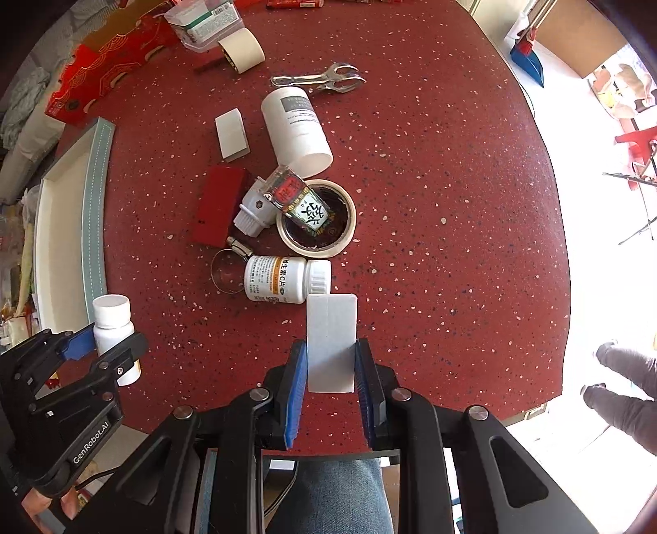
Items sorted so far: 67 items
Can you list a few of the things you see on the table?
white bottles, tape rolls, metal tongs, white blocks

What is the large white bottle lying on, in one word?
table

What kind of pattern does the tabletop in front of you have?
light speckles on dark red

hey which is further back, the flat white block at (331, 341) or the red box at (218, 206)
The red box

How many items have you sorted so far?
67 items

